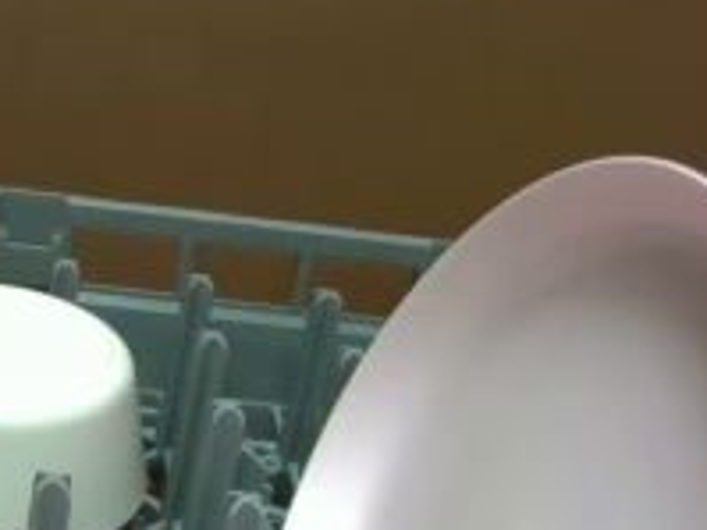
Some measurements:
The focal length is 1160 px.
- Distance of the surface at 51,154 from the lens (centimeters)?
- It's 57.4 cm away.
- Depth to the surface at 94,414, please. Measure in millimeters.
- Looks like 342 mm.
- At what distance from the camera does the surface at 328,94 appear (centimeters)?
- Close to 58.3 cm.
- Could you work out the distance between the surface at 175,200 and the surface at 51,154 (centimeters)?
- 6.8 cm
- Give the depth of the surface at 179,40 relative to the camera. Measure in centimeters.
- Close to 56.5 cm.
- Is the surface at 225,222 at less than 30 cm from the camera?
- no
